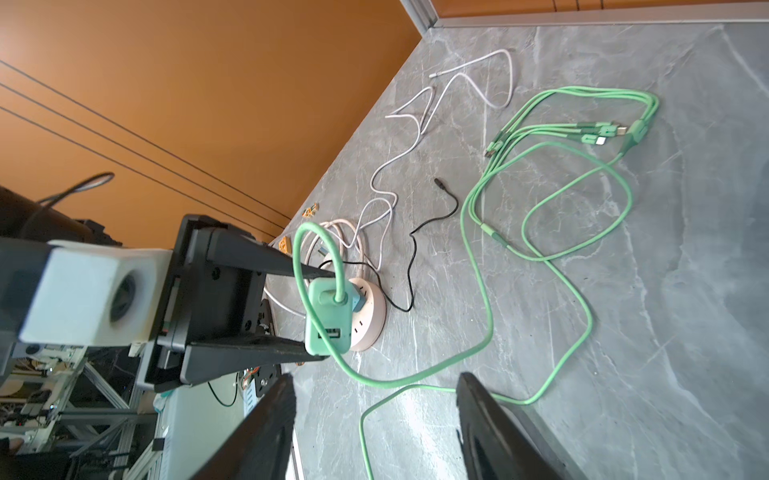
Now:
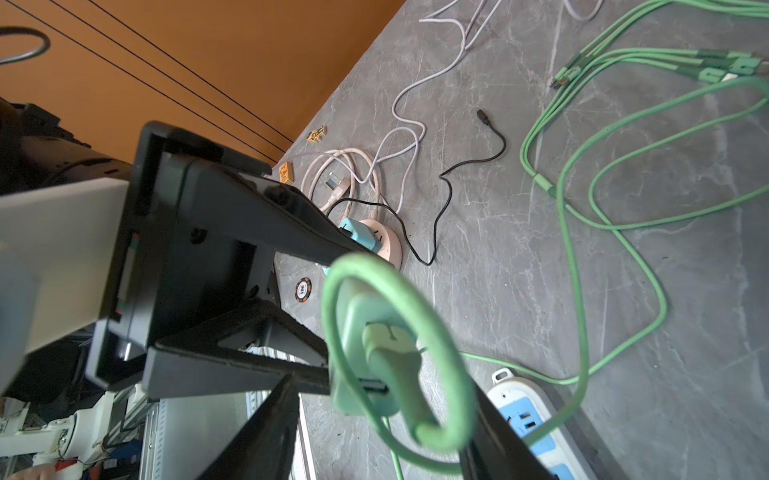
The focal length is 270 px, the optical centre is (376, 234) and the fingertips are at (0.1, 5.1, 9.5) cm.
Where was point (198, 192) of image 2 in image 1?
[219, 244]
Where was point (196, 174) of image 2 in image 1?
[217, 234]
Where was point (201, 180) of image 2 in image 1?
[220, 237]
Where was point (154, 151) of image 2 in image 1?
[188, 229]
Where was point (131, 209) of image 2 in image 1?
[174, 264]
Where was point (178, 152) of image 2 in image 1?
[202, 228]
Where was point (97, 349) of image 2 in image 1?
[146, 362]
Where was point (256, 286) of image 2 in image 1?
[249, 321]
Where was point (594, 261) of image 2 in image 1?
[535, 289]
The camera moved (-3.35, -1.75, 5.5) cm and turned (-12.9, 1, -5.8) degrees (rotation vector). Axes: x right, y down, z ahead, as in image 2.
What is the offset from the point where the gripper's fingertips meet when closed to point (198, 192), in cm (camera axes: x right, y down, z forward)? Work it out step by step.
Match in image 1: (219, 244)
Lens distortion: small, but non-square pixels can throw off triangulation
Depth: about 9.5 cm
Right of the camera = (x - centre x) * depth / focal length = (198 - 376) * 9.5 / 270 = -6.3 cm
Down from the camera = (y - centre y) * depth / focal length = (192 - 234) * 9.5 / 270 = -1.5 cm
Offset = (right, down, depth) - fingertips = (-6.3, -1.5, 9.5) - (0.1, 5.1, 9.5) = (-6.4, -6.6, 0.0) cm
Between the fingers? no
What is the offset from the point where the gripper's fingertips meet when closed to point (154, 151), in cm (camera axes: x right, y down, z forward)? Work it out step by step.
Match in image 1: (188, 229)
Lens distortion: small, but non-square pixels can throw off triangulation
Depth: about 10.3 cm
Right of the camera: about -8.5 cm
Down from the camera: about -2.9 cm
Offset = (right, down, depth) - fingertips = (-8.5, -2.9, 10.3) - (0.1, 5.1, 9.5) = (-8.6, -8.0, 0.8) cm
Between the fingers? no
